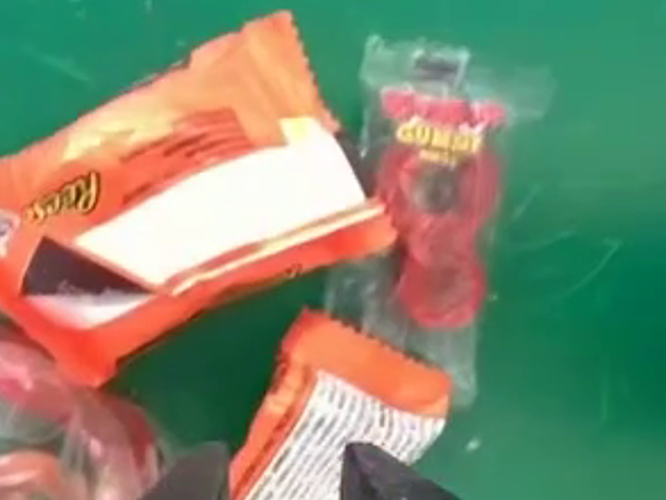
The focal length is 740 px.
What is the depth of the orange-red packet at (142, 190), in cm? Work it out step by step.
Actual span: about 4.5 cm
Opposite edges: (102, 105), (200, 311)
Span in pixels = sqrt((200 - 102)^2 + (311 - 105)^2) = 228 px
Distance = focal length * actual span / span in pixels = 740 * 4.5 / 228 = 14.6 cm
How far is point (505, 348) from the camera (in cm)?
17.4
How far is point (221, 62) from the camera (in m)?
0.149
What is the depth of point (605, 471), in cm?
18.2
